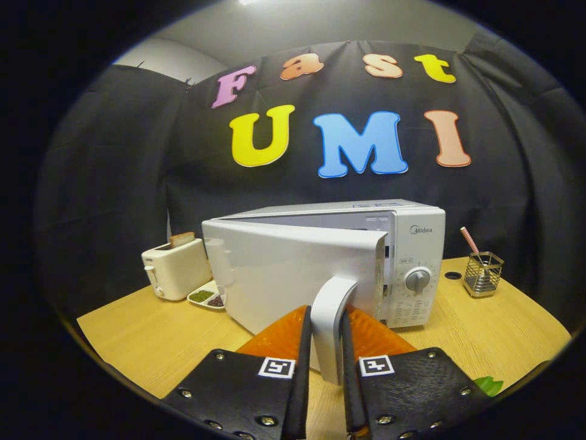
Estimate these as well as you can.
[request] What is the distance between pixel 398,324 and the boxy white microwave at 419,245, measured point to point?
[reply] Pixel 398,324 and the boxy white microwave at 419,245 are 6.7 inches apart.
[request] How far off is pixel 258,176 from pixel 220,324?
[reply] The real-world distance between pixel 220,324 and pixel 258,176 is approximately 25.4 inches.
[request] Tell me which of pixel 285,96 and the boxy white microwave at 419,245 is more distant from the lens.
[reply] Of the two, pixel 285,96 and the boxy white microwave at 419,245, the farther is pixel 285,96.
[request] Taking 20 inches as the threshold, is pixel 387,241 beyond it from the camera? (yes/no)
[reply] no
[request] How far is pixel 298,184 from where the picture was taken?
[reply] Measured from the camera, pixel 298,184 is 30.1 inches away.
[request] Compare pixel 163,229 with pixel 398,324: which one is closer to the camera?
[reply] From the camera's viewpoint, the closer of pixel 163,229 and pixel 398,324 is pixel 398,324.
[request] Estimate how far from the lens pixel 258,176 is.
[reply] The depth of pixel 258,176 is 32.3 inches.
